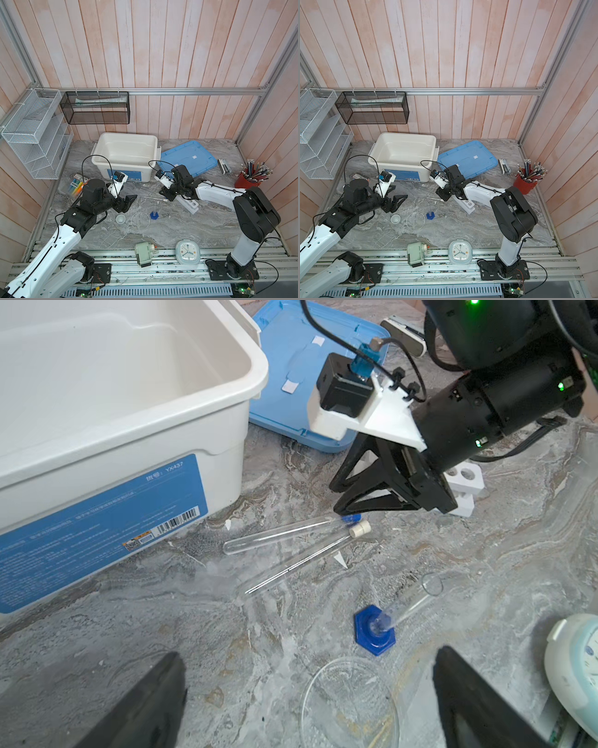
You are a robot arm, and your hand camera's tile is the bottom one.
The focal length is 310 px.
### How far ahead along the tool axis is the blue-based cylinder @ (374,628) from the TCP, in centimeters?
15.1 cm

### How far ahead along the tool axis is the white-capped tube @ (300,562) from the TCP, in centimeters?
20.8 cm

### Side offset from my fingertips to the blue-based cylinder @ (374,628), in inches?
right: 2.7 in

